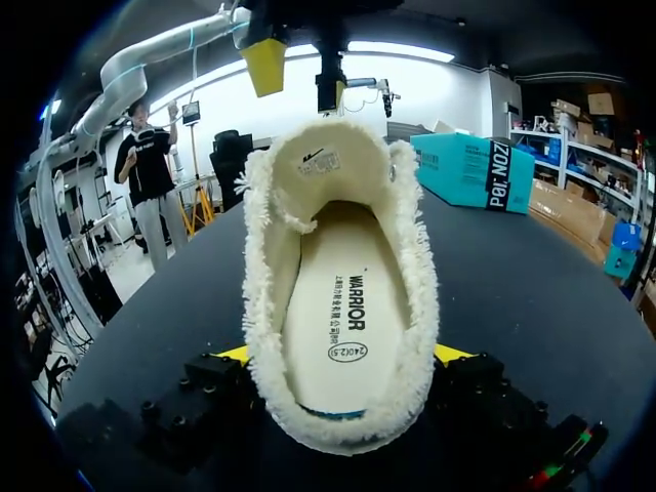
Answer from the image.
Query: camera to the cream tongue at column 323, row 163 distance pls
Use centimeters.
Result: 11.7 cm
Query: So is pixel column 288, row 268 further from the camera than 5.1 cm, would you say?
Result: Yes
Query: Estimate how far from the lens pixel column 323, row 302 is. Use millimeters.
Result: 110 mm
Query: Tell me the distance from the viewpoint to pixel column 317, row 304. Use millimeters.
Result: 109 mm
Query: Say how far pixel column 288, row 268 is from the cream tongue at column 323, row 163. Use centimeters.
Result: 6.4 cm
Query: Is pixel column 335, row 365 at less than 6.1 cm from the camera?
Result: No
